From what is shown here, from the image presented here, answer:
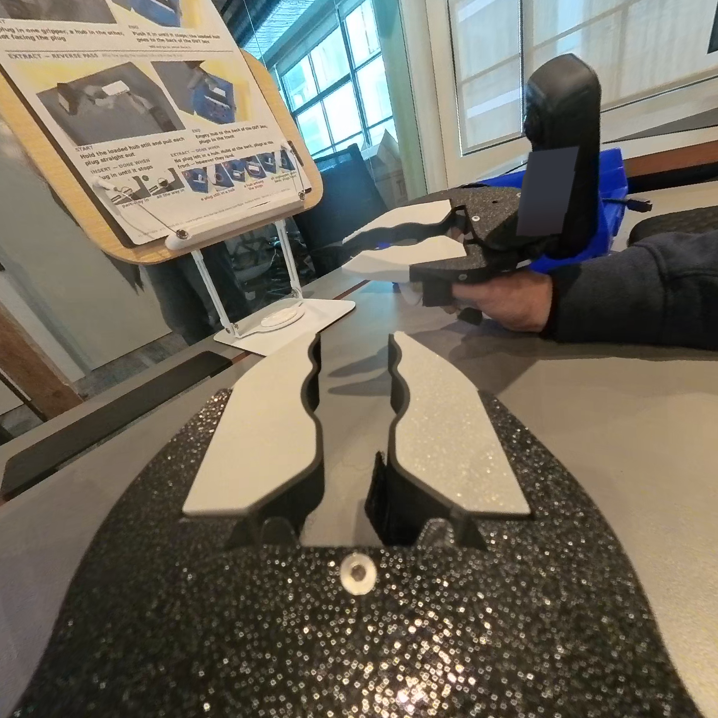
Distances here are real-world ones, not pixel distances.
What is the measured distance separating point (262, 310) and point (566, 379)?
499mm

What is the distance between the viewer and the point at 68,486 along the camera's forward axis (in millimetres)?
283

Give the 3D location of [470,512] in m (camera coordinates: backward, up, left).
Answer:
(-0.063, -0.030, -0.022)

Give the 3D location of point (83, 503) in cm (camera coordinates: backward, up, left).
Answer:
(-25.6, -11.9, 22.8)

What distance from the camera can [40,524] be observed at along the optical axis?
248 millimetres

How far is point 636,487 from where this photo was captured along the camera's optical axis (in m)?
0.15

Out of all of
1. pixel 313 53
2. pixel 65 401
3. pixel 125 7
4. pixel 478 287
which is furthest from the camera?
pixel 313 53

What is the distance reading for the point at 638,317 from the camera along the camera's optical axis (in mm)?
224

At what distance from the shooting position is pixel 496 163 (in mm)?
3655

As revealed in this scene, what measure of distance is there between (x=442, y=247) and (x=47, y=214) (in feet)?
12.60

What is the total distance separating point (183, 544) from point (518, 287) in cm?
26.5

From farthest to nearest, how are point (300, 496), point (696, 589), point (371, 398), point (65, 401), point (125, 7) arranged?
1. point (65, 401)
2. point (125, 7)
3. point (371, 398)
4. point (696, 589)
5. point (300, 496)

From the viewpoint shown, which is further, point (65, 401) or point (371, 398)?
point (65, 401)

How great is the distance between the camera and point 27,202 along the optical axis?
2544 millimetres

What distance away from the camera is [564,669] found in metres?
0.04

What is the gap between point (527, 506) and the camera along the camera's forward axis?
64 millimetres

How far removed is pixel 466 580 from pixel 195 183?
0.48m

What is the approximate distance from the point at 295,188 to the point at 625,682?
0.55 meters

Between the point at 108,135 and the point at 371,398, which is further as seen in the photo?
the point at 108,135

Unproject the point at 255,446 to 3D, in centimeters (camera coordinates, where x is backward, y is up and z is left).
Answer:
(-7.6, -2.1, 2.5)

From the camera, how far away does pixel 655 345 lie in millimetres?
233

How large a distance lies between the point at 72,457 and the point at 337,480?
32.1 cm

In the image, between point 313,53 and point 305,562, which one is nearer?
point 305,562
